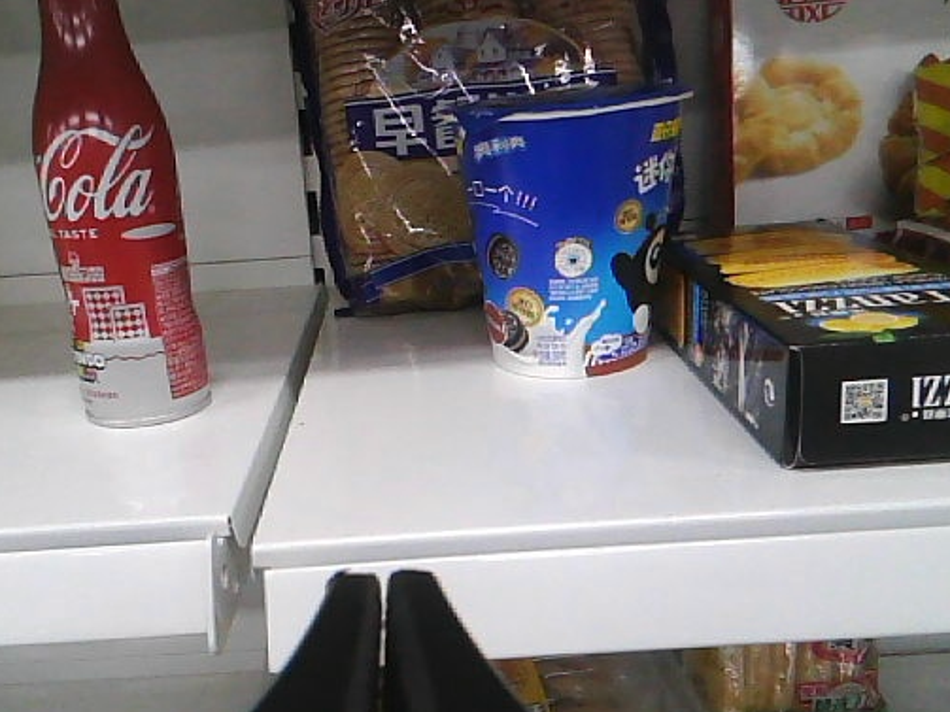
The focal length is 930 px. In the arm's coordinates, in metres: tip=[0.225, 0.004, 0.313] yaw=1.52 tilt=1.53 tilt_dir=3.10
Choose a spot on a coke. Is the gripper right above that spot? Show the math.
Coke: at (102, 142)
Spot straight below the gripper: below the picture
Error right in the picture ≈ -0.096 m
Error up in the picture ≈ 0.250 m
Picture right, in the arm's axes = (cos(yaw), sin(yaw)) = (cos(1.52), sin(1.52)) = (0.051, 0.999)
Picture up, in the arm's axes = (-sin(yaw), cos(yaw)) = (-0.999, 0.051)
Move = error right × picture right + error up × picture up = -0.096 × (0.051, 0.999) + 0.250 × (-0.999, 0.051) = (-0.255, -0.083) m
New position = tip + move = (0.225, 0.004) + (-0.255, -0.083) = (-0.030, -0.079) m
Distance to move = √((-0.255)² + (-0.083)²) = 0.268 m
Lined up (within 0.02 m)? 0.268 ≥ 0.02, so no
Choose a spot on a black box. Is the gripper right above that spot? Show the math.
Black box: at (841, 342)
Spot straight below the gripper: below the picture
Error right in the picture ≈ 0.132 m
Error up in the picture ≈ 0.155 m
Picture right, in the arm's axes = (cos(yaw), sin(yaw)) = (cos(1.52), sin(1.52)) = (0.051, 0.999)
Picture up, in the arm's axes = (-sin(yaw), cos(yaw)) = (-0.999, 0.051)
Move = error right × picture right + error up × picture up = 0.132 × (0.051, 0.999) + 0.155 × (-0.999, 0.051) = (-0.148, 0.140) m
New position = tip + move = (0.225, 0.004) + (-0.148, 0.140) = (0.077, 0.144) m
Distance to move = √((-0.148)² + 0.140²) = 0.204 m
Lined up (within 0.02 m)? 0.204 ≥ 0.02, so no
